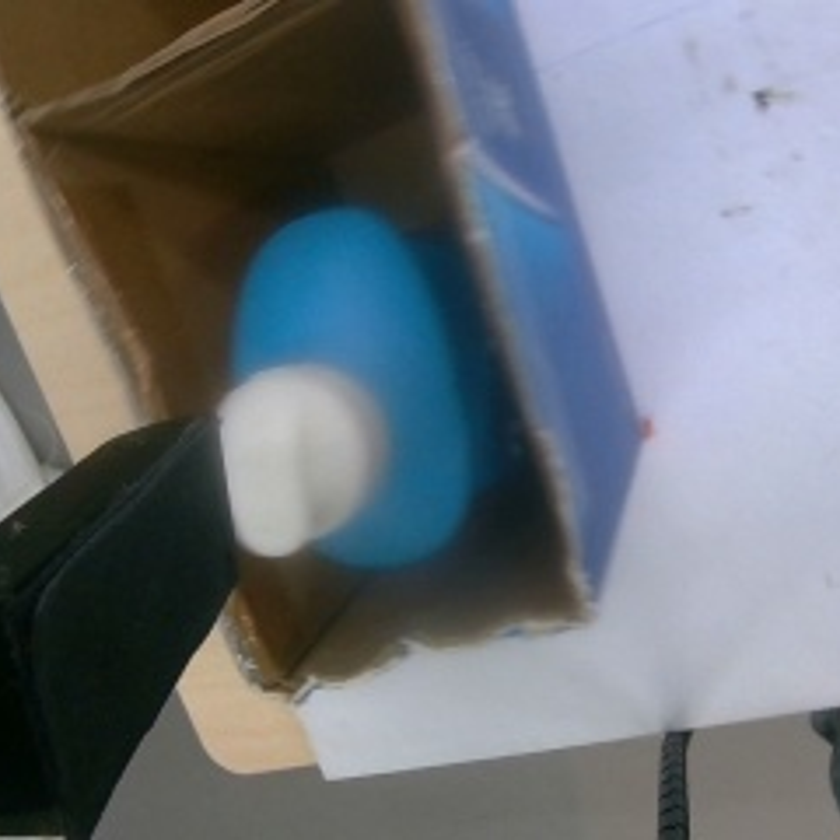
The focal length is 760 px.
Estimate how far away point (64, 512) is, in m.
0.07
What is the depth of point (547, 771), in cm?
114.6
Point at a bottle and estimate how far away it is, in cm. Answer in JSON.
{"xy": [362, 428], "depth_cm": 15.7}
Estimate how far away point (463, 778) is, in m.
1.18
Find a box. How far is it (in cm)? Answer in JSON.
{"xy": [218, 113], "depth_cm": 20.8}
